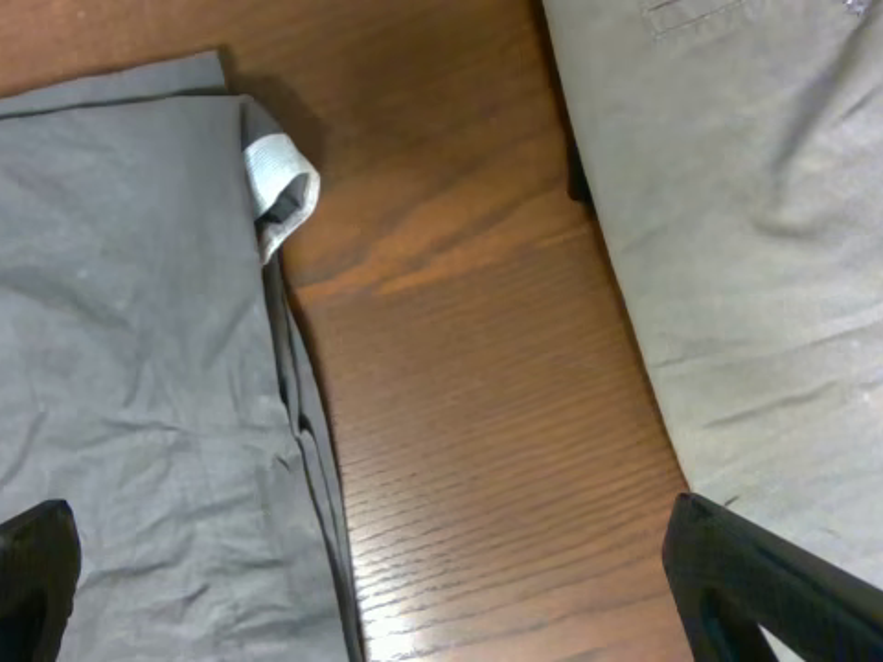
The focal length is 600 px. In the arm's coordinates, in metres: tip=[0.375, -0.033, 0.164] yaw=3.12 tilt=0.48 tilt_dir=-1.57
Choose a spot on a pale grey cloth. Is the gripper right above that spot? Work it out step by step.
Pale grey cloth: pixel (766, 109)
Where the gripper would land: (371, 425)
Error right in the picture ≈ 0.150 m
Error up in the picture ≈ 0.127 m
Picture right, in the arm's axes = (cos(yaw), sin(yaw)) = (cos(3.12), sin(3.12)) = (-1.000, 0.022)
Picture up, in the arm's axes = (-sin(yaw), cos(yaw)) = (-0.022, -1.000)
Move = error right × picture right + error up × picture up = 0.150 × (-1.000, 0.022) + 0.127 × (-0.022, -1.000) = (-0.153, -0.124) m
Goal = tip + move = (0.375, -0.033) + (-0.153, -0.124) = (0.222, -0.157) m
Length of the move = √((-0.153)² + (-0.124)²) = 0.197 m
Lined up (within 0.02 m)? 0.197 ≥ 0.02, so no
